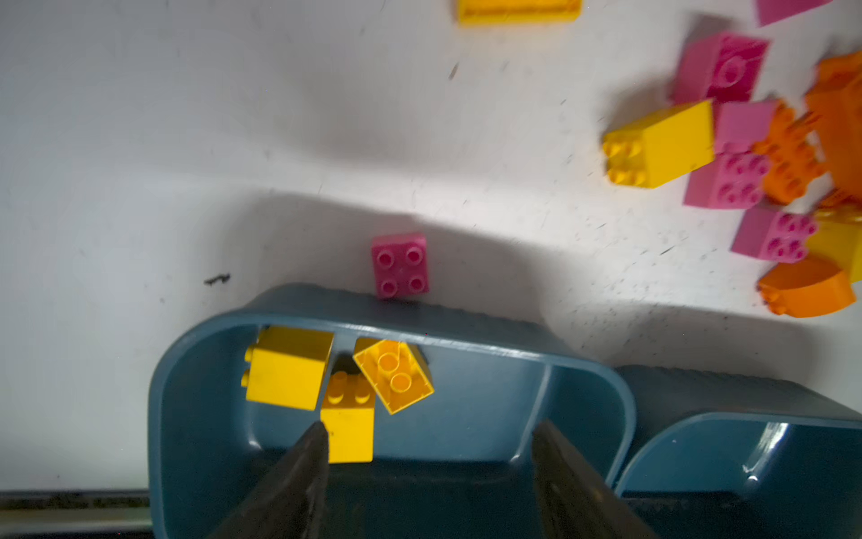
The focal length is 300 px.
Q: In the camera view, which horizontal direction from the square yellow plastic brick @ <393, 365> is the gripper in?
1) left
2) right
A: 2) right
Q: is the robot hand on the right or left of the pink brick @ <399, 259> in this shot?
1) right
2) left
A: 1) right
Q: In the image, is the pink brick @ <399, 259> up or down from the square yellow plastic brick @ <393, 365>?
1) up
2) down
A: 1) up
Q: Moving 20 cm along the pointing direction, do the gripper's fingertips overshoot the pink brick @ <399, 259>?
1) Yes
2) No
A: 1) Yes
